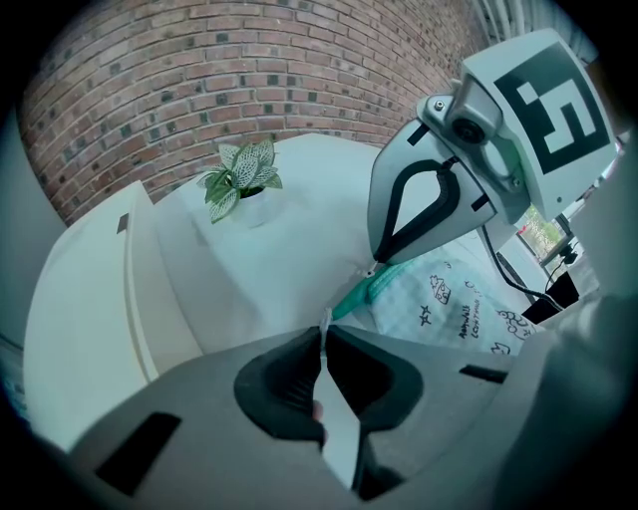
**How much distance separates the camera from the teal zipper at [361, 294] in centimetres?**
11.5 cm

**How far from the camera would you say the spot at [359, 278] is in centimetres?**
14.3 cm

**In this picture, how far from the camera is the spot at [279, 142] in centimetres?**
43.4 cm

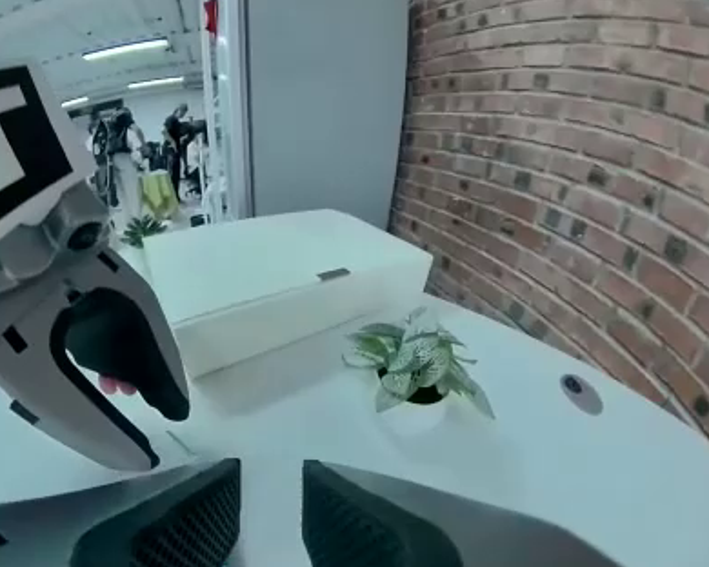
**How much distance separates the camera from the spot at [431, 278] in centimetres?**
101.3 cm

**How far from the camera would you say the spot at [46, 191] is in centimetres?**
6.2 cm

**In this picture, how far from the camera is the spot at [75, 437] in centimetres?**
6.2 cm

